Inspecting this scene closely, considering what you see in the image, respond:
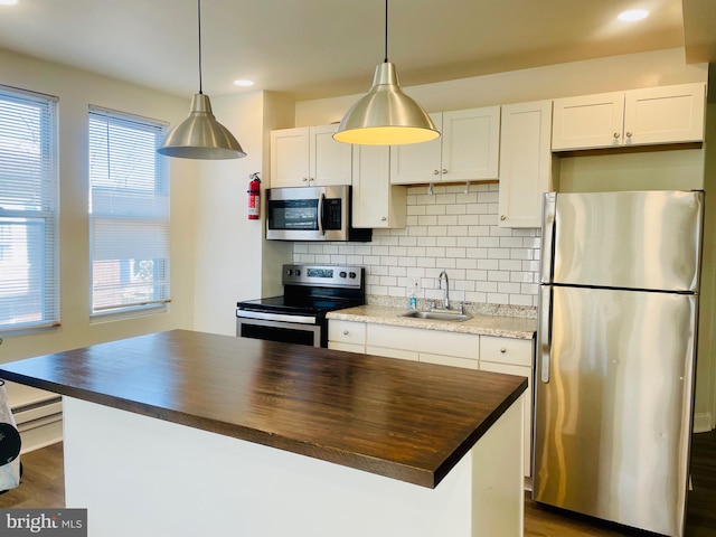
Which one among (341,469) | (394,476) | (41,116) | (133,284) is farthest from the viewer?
(133,284)

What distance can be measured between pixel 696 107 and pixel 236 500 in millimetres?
2912

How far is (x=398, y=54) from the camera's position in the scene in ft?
10.4

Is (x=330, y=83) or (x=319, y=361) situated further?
(x=330, y=83)

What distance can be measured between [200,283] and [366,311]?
1588mm

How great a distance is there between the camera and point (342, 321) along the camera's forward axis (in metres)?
3.50

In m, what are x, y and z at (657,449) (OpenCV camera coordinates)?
(1.44, 0.87, 2.47)

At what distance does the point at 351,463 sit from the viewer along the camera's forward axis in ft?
4.10

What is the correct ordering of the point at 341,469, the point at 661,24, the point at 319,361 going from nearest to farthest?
the point at 341,469, the point at 319,361, the point at 661,24

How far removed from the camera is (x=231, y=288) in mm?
4207

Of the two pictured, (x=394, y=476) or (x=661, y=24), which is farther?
(x=661, y=24)

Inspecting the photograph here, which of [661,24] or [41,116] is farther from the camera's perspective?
[41,116]

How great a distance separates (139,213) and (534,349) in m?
3.03

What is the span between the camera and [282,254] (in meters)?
4.28

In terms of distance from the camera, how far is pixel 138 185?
13.1 ft

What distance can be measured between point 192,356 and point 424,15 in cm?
200

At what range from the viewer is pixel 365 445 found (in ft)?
4.22

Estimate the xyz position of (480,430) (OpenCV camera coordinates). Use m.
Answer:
(0.34, 0.45, 1.43)

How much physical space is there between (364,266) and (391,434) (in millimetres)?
2735

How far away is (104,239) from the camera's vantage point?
3.77 meters

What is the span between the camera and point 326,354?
232 cm

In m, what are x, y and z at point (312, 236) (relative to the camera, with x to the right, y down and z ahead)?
(-0.34, -0.24, 3.83)

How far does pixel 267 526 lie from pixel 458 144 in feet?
8.18
